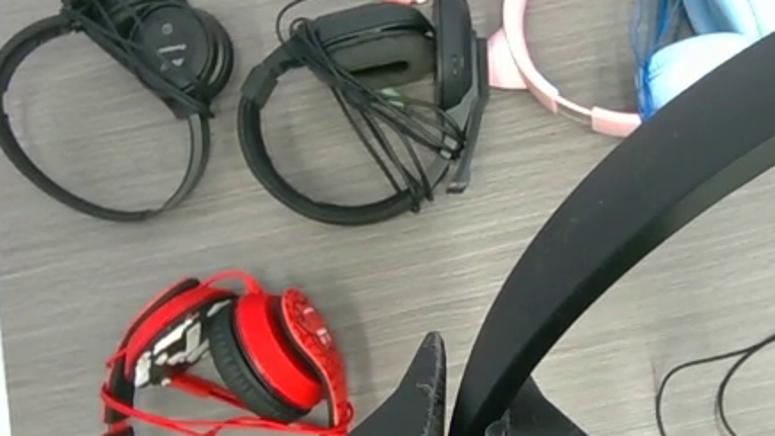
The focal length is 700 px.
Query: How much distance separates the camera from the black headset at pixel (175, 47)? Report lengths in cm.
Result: around 48 cm
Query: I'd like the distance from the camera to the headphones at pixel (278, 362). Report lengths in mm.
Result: around 429 mm
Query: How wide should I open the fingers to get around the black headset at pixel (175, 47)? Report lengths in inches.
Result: around 7 in
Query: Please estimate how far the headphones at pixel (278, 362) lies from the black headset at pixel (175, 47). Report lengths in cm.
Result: around 24 cm
